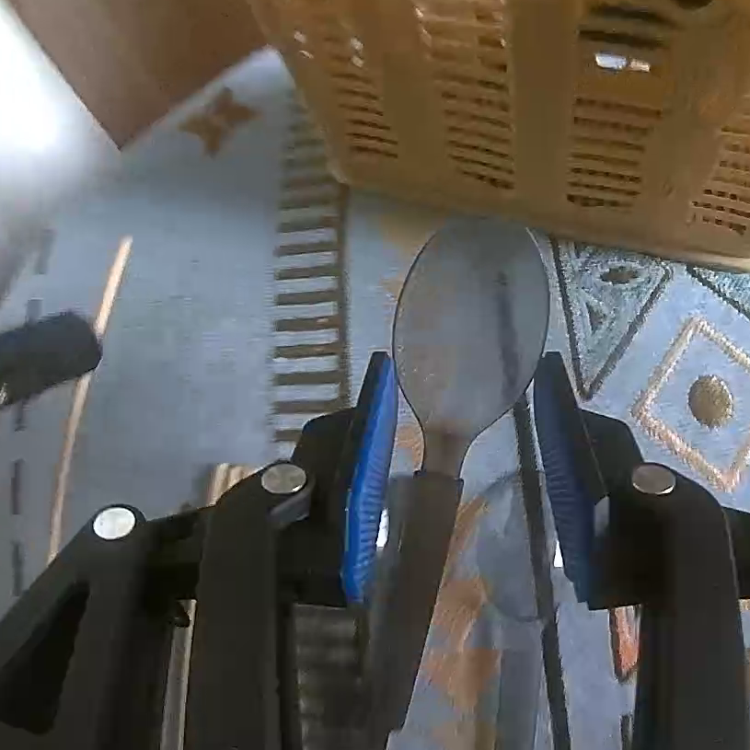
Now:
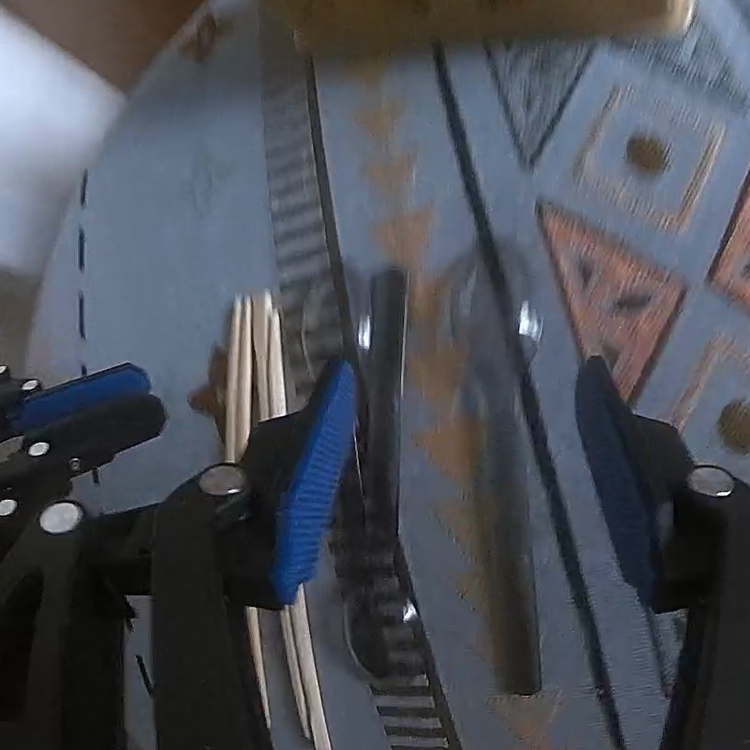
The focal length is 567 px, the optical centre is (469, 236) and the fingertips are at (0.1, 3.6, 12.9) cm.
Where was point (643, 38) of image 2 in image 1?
[720, 274]
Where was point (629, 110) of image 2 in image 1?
[698, 352]
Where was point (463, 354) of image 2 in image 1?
[485, 585]
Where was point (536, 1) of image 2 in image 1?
[632, 213]
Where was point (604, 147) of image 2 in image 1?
[668, 389]
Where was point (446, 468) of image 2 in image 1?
[449, 692]
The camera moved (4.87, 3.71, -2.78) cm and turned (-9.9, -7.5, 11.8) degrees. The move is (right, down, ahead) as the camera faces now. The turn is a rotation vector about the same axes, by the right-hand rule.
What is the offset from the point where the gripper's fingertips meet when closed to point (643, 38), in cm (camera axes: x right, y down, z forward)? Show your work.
In image 1: (720, 274)
Lens distortion: significant, but it mostly cancels in the depth
Corrected for the turn = (720, 274) rotated by (9.9, 7.5, -11.8) degrees = (810, 111)
Shift in x = 810 - 643 = 167 px
Pixels from centre = 810 - 469 = 341 px
Depth = (focal length × move right - pixels from centre × move ahead) / shift = (567 × 4.87 - 341 × (-2.78)) / 167 = (2761.29 - (-947.98)) / 167 = 3709.27 / 167 = 22.2 cm
Right of the camera ≈ 7.4 cm
Down from the camera ≈ -8.4 cm
From the fingertips = (right, down, depth) - fingertips = (7.4, -8.4, 22.2) - (0.1, 3.6, 12.9) = (7.3, -12.0, 9.3) cm
Between the fingers? no
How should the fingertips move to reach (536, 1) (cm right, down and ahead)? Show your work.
In image 1: (632, 213)
Lens distortion: significant, but it mostly cancels in the depth
Corrected for the turn = (632, 213) rotated by (9.9, 7.5, -11.8) degrees = (702, 66)
Shift in x = 702 - 536 = 166 px
Pixels from centre = 702 - 469 = 233 px
Depth = (focal length × move right - pixels from centre × move ahead) / shift = (567 × 4.87 - 233 × (-2.78)) / 166 = (2761.29 - (-647.74)) / 166 = 3409.03 / 166 = 20.5 cm
Right of the camera ≈ 2.6 cm
Down from the camera ≈ -9.1 cm
From the fingertips = (right, down, depth) - fingertips = (2.6, -9.1, 20.5) - (0.1, 3.6, 12.9) = (2.5, -12.7, 7.6) cm
Between the fingers? no
